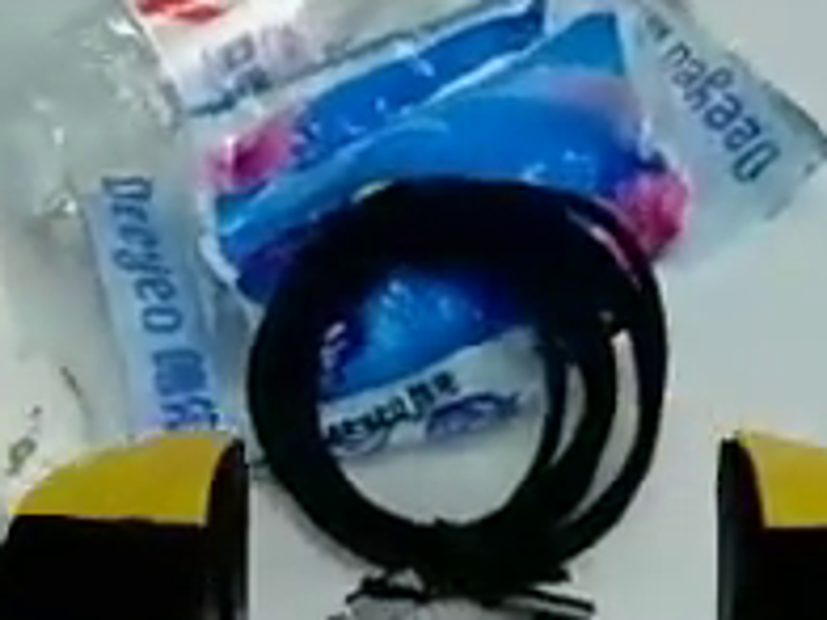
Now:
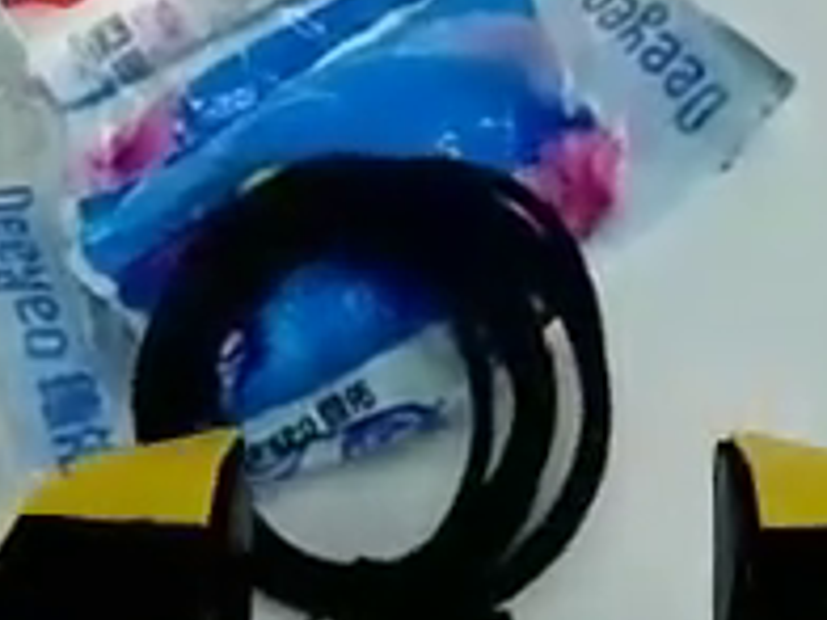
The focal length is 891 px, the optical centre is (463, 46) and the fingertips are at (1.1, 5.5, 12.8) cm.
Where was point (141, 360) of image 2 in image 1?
[256, 342]
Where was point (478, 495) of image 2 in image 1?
[546, 473]
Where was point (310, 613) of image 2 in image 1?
[388, 566]
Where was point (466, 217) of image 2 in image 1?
[550, 238]
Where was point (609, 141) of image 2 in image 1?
[678, 184]
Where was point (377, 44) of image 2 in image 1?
[484, 84]
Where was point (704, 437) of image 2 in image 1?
[710, 434]
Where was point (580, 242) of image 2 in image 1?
[652, 263]
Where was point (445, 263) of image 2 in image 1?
[528, 276]
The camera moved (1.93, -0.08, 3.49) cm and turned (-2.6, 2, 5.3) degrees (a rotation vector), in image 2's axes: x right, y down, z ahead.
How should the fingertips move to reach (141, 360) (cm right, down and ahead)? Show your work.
Match in image 1: (256, 342)
Lens distortion: too large to triangulate
Estimated depth ≈ 18.5 cm
Right of the camera ≈ -7.4 cm
Down from the camera ≈ 7.2 cm
Offset = (right, down, depth) - fingertips = (-7.4, 7.2, 18.5) - (1.1, 5.5, 12.8) = (-8.5, 1.7, 5.7) cm
If I closed now, would that point be between the fingertips? no
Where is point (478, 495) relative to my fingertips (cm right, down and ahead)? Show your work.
Match in image 1: (546, 473)
Lens distortion: noticeable, but triangulation still works here
Without the rotation = (546, 473) rotated by (2.6, -2, -5.3) degrees = (550, 415)
Parallax in y = 415 - 495 = -80 px
Pixels from centre = 415 - 46 = 369 px
Depth = (focal length · move down - pixels from centre · move ahead) / parallax = (891 · (-0.08) - 369 · 3.49) / (-80) = (-71.28 - 1287.81) / (-80) = -1359.09 / (-80) = 17.0 cm
Right of the camera ≈ 0.3 cm
Down from the camera ≈ 9.5 cm
Offset = (right, down, depth) - fingertips = (0.3, 9.5, 17.0) - (1.1, 5.5, 12.8) = (-0.8, 4.0, 4.2) cm
If I closed now, would that point be between the fingertips? no
